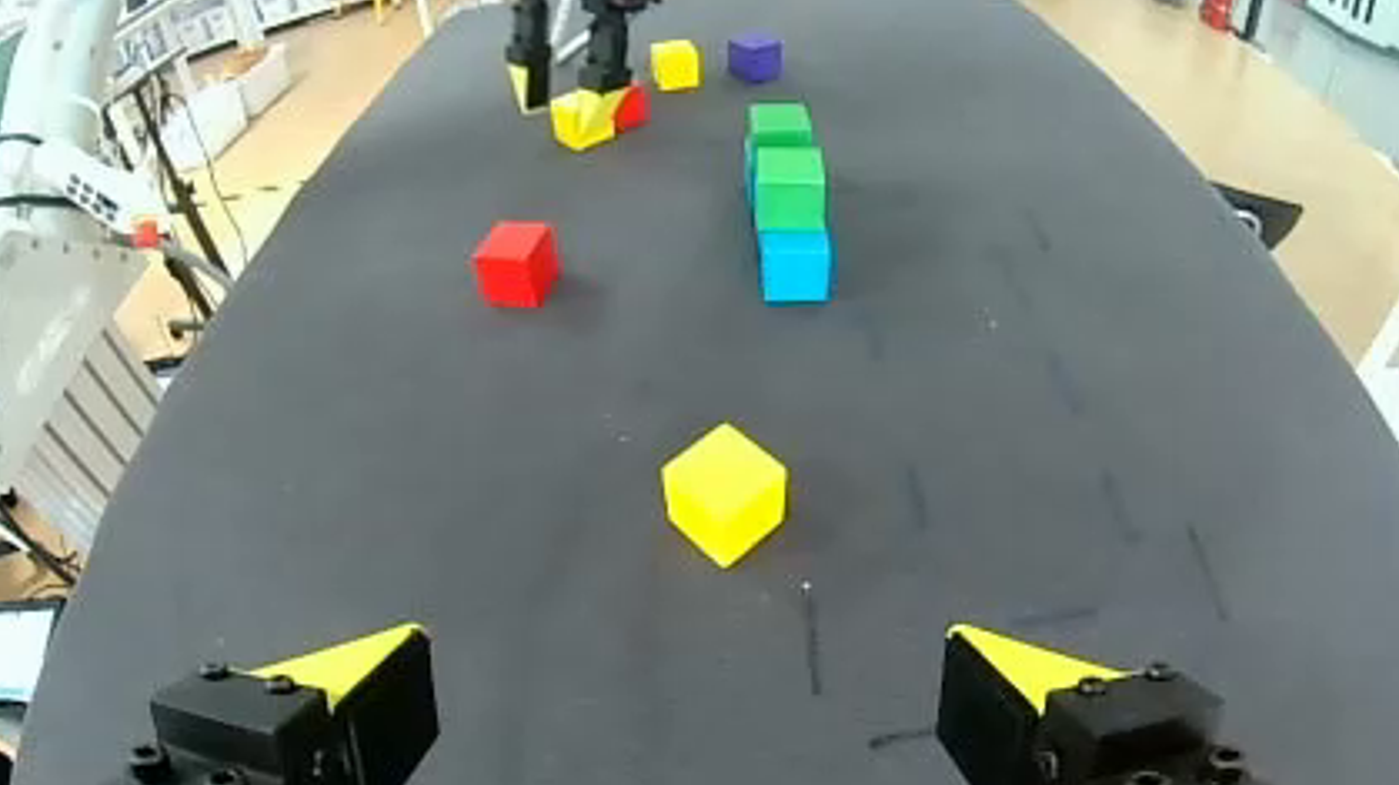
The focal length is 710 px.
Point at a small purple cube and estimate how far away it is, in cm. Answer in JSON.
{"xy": [752, 55], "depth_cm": 49.5}
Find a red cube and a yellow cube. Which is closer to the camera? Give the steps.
Red cube: pixel (515, 262), depth ≈ 32.0 cm
Yellow cube: pixel (726, 489), depth ≈ 22.4 cm
Depths: 22.4 < 32.0
Closer to the camera: yellow cube
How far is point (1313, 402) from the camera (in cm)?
26.3
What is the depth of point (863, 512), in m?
0.25
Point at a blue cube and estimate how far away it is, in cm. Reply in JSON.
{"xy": [792, 255], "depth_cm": 31.5}
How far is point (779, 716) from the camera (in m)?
0.20
